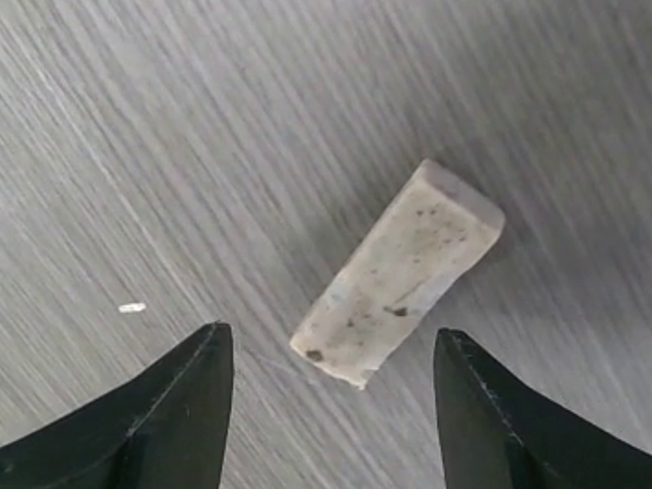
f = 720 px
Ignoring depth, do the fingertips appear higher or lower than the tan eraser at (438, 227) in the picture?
lower
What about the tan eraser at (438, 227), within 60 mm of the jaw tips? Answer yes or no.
yes
